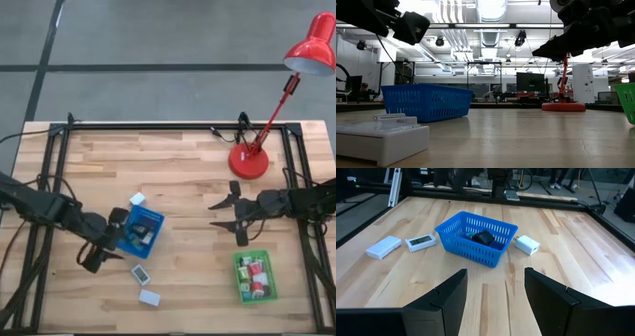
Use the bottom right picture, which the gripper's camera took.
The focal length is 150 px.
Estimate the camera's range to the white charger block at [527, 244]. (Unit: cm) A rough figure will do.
Around 36 cm.

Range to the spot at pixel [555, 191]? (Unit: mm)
Depth: 3365 mm.

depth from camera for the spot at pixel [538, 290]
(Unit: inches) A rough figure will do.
I'd estimate 3 in.

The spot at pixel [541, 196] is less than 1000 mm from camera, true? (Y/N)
Y

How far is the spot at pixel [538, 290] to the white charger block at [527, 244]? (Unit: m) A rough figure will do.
Roughly 0.29 m.

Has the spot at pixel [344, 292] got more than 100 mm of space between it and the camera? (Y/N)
Y

